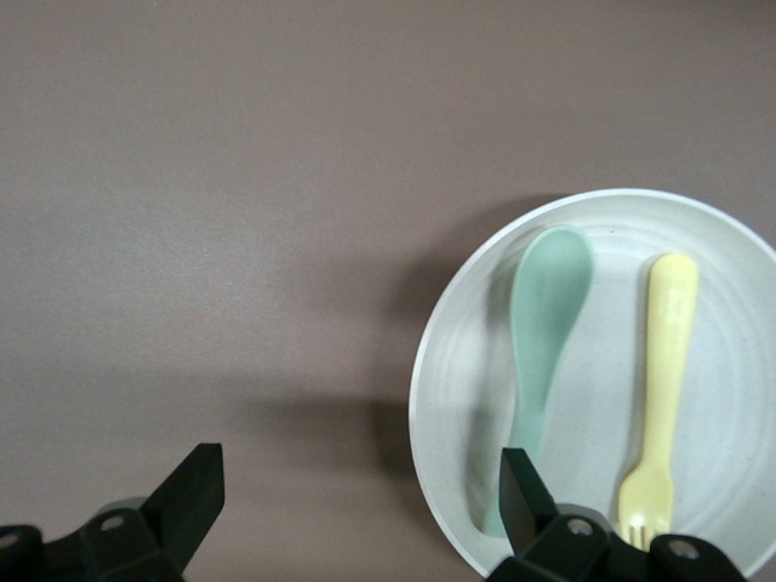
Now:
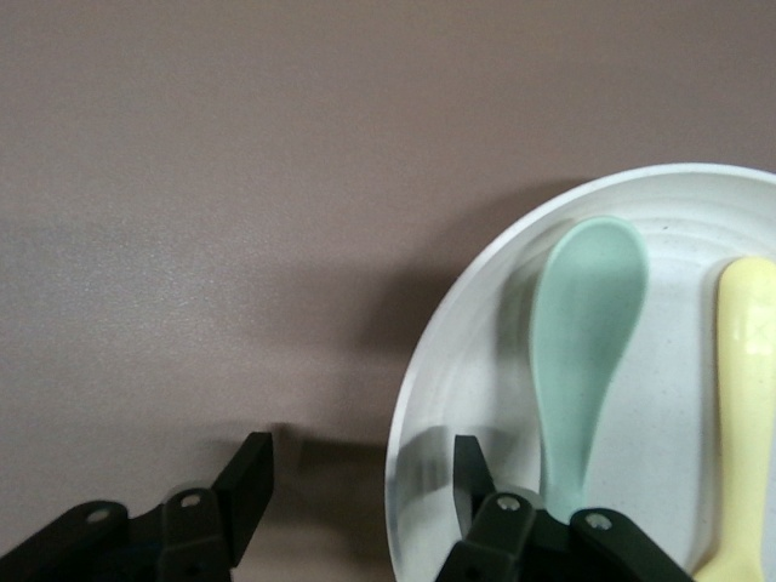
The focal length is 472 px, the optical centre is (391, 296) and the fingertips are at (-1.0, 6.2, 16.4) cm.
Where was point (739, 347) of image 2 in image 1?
[661, 319]
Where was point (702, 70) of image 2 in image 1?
[648, 112]
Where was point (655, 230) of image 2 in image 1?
[604, 234]
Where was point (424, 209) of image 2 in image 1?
[437, 215]
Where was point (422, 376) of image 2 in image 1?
[433, 337]
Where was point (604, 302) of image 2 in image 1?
[563, 287]
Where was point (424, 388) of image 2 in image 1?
[435, 344]
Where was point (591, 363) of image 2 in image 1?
[553, 330]
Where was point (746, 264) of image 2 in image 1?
[669, 259]
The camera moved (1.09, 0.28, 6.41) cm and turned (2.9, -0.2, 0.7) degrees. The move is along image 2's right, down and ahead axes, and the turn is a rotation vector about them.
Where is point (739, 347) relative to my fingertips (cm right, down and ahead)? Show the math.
Same point in image 1: (661, 319)
Lens distortion: small
With the camera's turn undone = (661, 319) rotated by (-2.9, 0.2, -0.7) degrees = (665, 340)
Parallax in x = 665 − 739 = -74 px
Pixels from centre = 665 − 391 = 274 px
Depth = (focal length × move right − pixels from centre × move ahead) / parallax = (472 × 1.09 − 274 × 6.41) / (-74) = (514.48 − 1756.34) / (-74) = -1241.86 / (-74) = 16.8 cm
Right of the camera ≈ 12.5 cm
Down from the camera ≈ 1.9 cm
From the fingertips = (right, down, depth) − fingertips = (12.5, 1.9, 16.8) − (-1.0, 6.2, 16.4) = (13.5, -4.3, 0.4) cm
Between the fingers? no
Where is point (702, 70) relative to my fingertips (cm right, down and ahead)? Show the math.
Same point in image 1: (648, 112)
Lens distortion: small
With the camera's turn undone = (648, 112) rotated by (-2.9, 0.2, -0.7) degrees = (643, 136)
Parallax in y = 136 − 70 = 66 px
Pixels from centre = 136 − 296 = -160 px
Depth = (focal length × move down − pixels from centre × move ahead) / parallax = (472 × 0.28 − (-160) × 6.41) / 66 = (132.16 − (-1025.6)) / 66 = 1157.76 / 66 = 17.5 cm
Right of the camera = (x − centre x) × depth / focal length = (702 − 391) × 17.5 / 472 = 11.5 cm
Down from the camera = (y − centre y) × depth / focal length = (70 − 296) × 17.5 / 472 = -8.4 cm
From the fingertips = (right, down, depth) − fingertips = (11.5, -8.4, 17.5) − (-1.0, 6.2, 16.4) = (12.5, -14.6, 1.1) cm
Between the fingers? no
